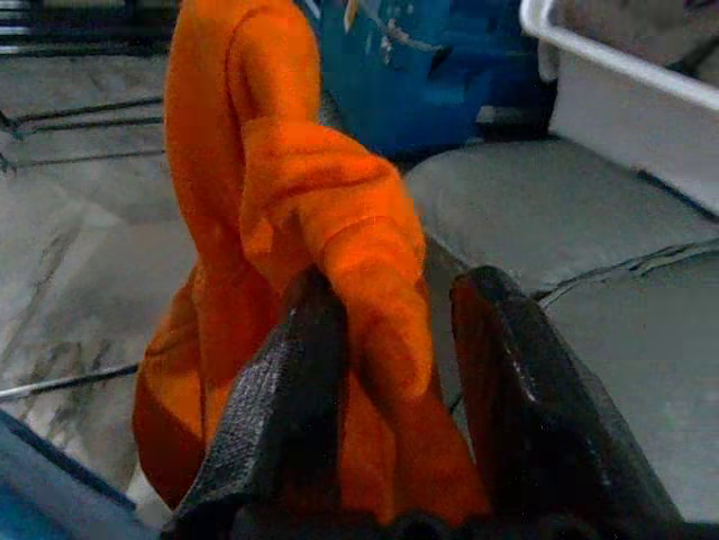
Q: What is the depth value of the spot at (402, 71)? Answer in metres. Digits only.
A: 0.486
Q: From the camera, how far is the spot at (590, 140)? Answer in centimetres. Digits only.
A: 49.8
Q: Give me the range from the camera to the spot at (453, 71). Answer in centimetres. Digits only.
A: 50.4
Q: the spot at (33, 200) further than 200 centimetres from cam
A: nope
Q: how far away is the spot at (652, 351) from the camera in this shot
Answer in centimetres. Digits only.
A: 32.8
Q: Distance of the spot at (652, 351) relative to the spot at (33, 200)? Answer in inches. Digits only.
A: 47.4
